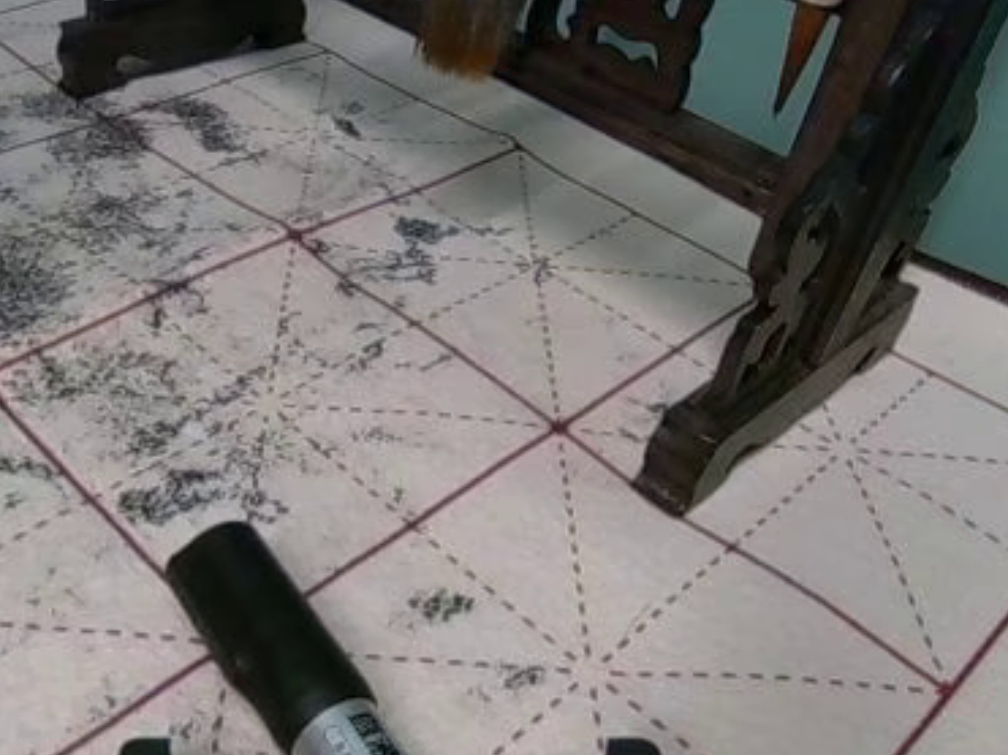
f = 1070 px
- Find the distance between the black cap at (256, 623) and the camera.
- Around 194 mm.
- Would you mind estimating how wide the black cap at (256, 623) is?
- It measures about 20 mm.
